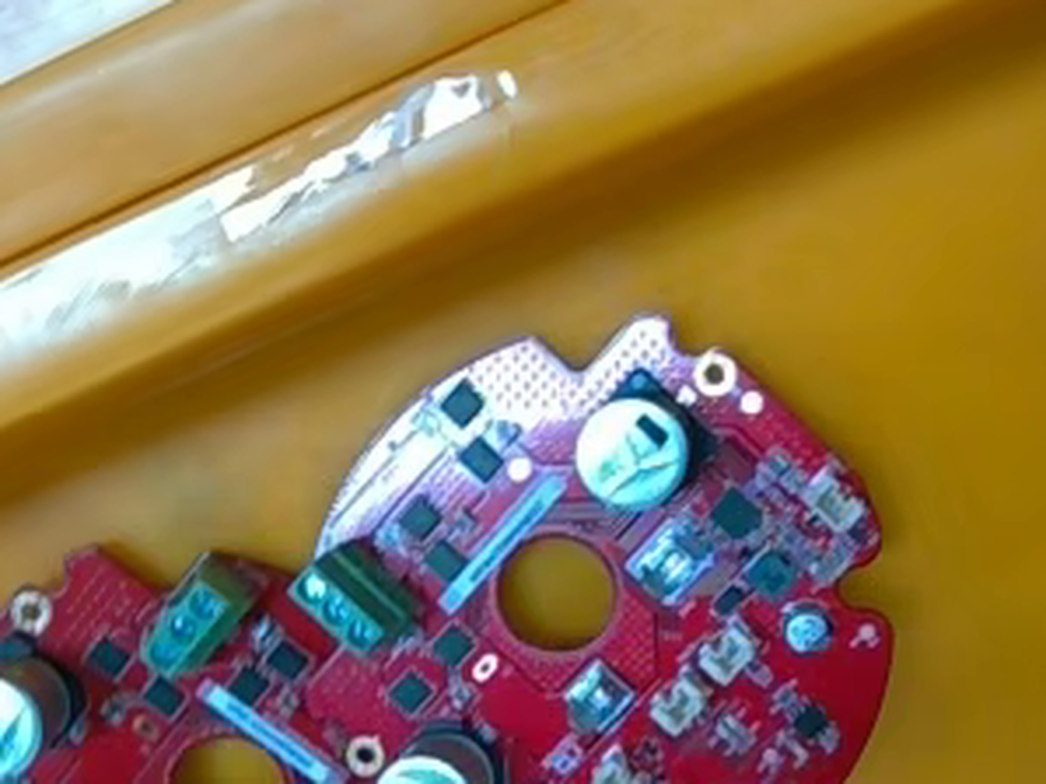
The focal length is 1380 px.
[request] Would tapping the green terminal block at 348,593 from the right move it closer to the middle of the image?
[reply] no
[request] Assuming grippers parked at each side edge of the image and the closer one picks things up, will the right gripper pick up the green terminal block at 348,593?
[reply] no
